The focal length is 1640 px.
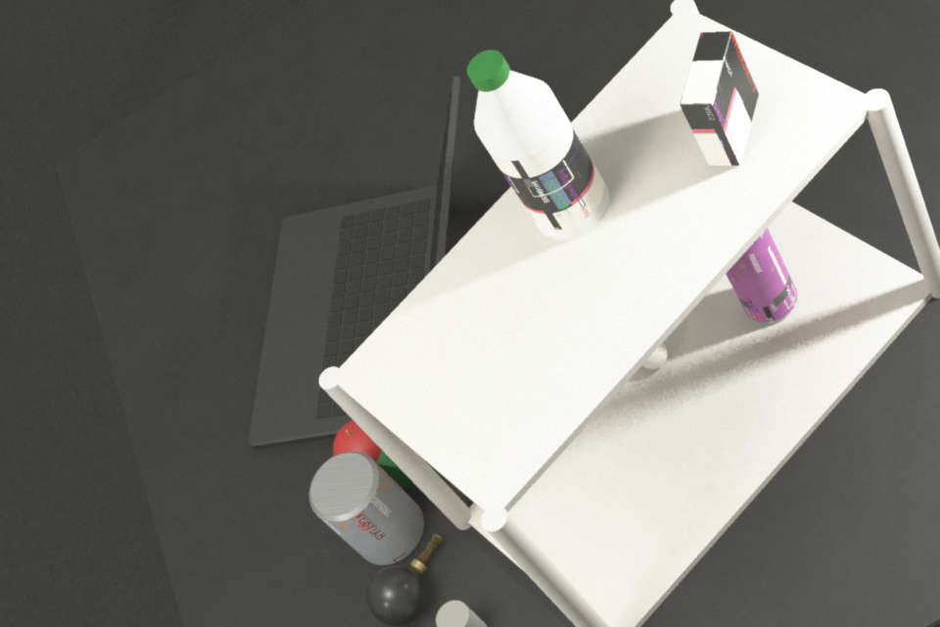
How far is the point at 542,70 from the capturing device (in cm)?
188.3

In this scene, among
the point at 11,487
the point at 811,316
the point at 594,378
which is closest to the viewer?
the point at 594,378

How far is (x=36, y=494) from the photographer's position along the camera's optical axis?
9.988 feet

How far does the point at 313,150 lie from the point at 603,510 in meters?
0.655

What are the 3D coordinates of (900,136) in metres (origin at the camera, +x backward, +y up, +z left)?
(-1.338, 0.144, -0.351)

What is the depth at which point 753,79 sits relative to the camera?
137.0cm

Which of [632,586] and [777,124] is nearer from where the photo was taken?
[777,124]

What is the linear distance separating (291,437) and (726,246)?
0.616 meters

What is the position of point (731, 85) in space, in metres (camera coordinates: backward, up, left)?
(-1.302, 0.181, -0.208)

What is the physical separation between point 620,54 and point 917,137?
1.222 ft

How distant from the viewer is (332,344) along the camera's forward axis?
1.775m

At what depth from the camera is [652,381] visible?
62.56 inches

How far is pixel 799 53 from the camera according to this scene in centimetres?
174.2

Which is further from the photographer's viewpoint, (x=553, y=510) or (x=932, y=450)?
(x=553, y=510)

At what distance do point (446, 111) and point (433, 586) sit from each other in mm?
600

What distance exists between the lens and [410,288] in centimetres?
177.2

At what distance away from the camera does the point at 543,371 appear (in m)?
1.299
